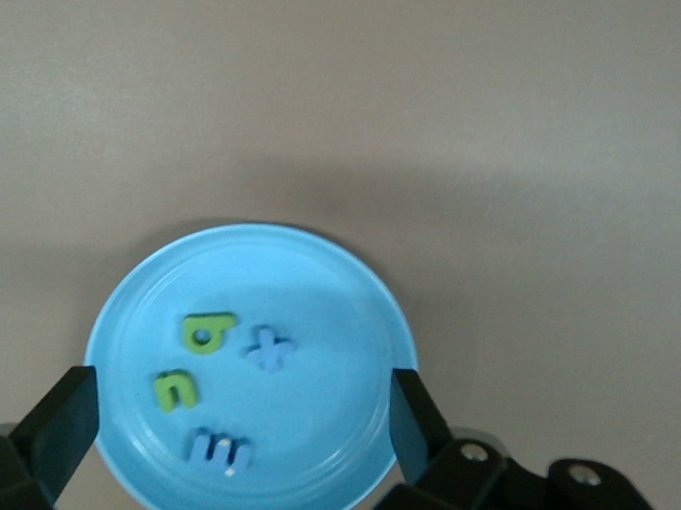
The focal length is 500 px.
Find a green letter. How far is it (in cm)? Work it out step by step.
Position in the image: (203, 336)
Edges: (209, 314), (209, 353)
Span in pixels = 353 - 314 = 39 px
Physical span ~ 2.4 cm
Distance = focal length * physical span / span in pixels = 500 * 2.4 / 39 = 30.8 cm
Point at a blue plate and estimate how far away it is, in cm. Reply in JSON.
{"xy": [263, 417], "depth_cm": 32.0}
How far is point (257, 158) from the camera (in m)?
0.31
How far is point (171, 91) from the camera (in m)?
0.30
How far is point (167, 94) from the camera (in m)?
0.30
